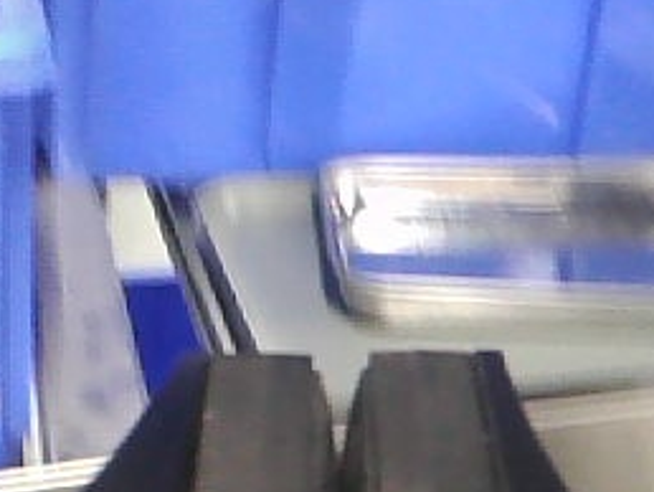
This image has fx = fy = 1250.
the surface at (11, 467) depth (mm):
465
nearest to cam (the surface at (632, 452)|the surface at (224, 150)):
surface at (632, 452)
closer one (the surface at (105, 107), the surface at (500, 465)):
surface at (500, 465)
estimated depth of the surface at (647, 191) (mm):
746
the surface at (112, 11) range from camera (mm):
657
